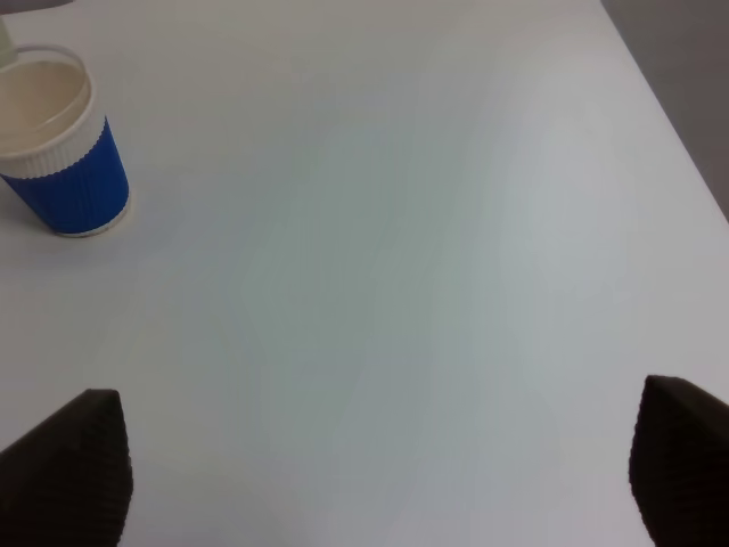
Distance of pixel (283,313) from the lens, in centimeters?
40.8 centimeters or so.
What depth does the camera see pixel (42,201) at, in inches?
That's 16.2 inches.
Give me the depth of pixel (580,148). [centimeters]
Around 47.9 centimeters.
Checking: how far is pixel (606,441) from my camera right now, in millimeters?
The depth is 353 millimeters.
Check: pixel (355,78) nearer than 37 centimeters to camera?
No.
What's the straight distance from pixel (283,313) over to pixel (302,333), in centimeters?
I'd say 1.9 centimeters.
